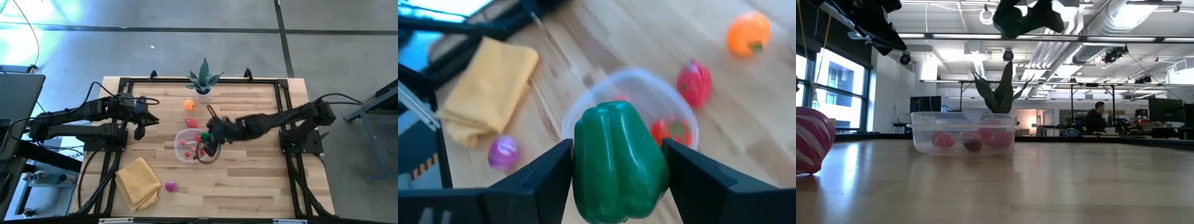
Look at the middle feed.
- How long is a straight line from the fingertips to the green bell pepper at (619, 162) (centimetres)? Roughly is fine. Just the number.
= 2
